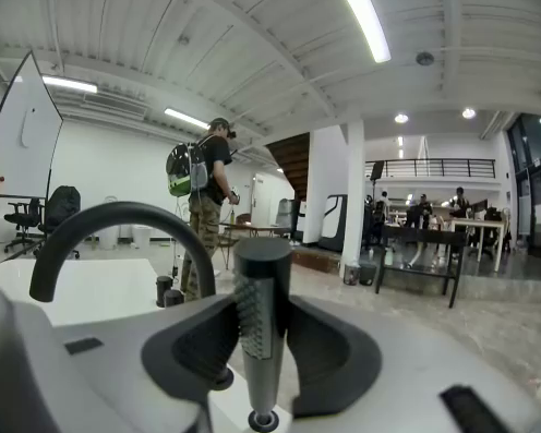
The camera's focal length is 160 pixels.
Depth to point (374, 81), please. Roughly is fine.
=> 6 feet
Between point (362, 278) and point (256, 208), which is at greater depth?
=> Point (256, 208)
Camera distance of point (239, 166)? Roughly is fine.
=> 16 feet
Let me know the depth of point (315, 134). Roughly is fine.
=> 10 feet
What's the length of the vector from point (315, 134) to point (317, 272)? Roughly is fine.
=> 9 feet
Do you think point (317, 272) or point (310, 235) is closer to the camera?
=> Point (317, 272)
